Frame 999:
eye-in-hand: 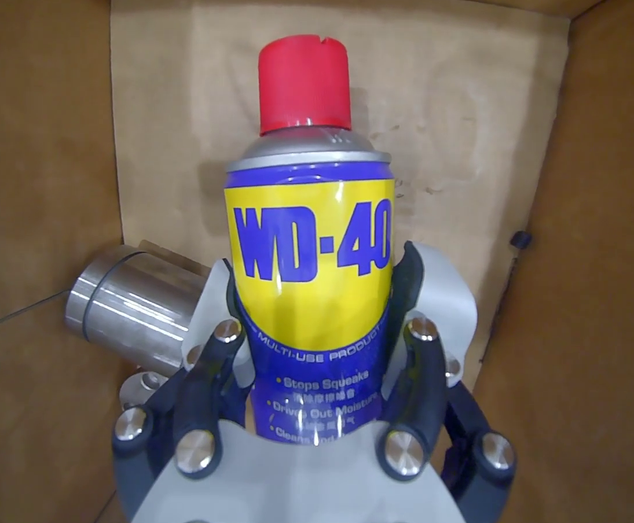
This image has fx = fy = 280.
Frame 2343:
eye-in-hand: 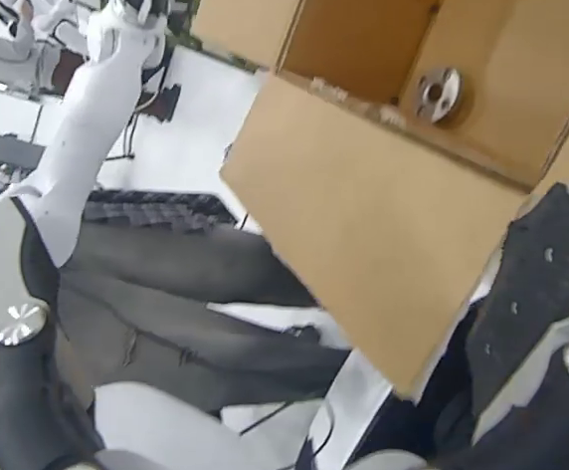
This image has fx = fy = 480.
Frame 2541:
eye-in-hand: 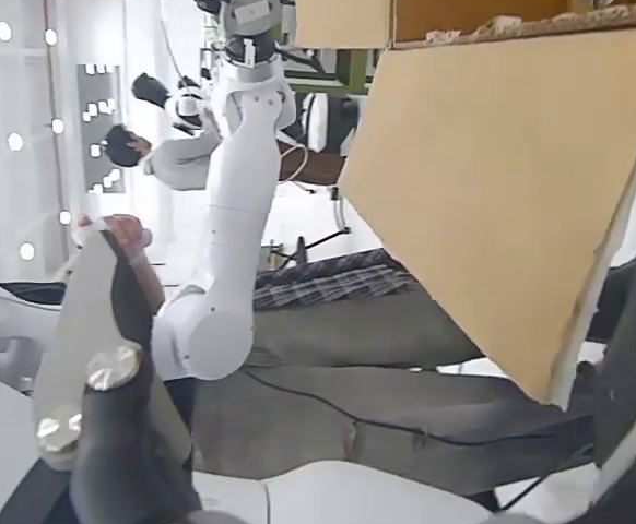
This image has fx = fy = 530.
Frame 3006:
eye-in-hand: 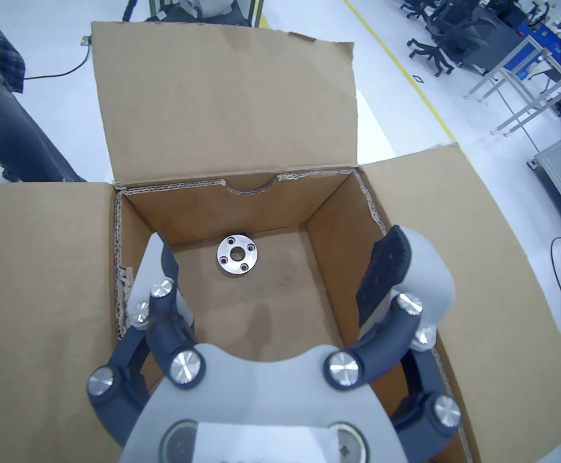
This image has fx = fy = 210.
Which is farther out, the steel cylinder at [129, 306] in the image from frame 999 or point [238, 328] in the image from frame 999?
the steel cylinder at [129, 306] in the image from frame 999

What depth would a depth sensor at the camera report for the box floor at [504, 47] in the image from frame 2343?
415 mm

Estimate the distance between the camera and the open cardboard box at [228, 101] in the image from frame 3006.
178 mm

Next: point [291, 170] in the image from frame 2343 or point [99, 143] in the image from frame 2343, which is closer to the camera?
point [291, 170] in the image from frame 2343

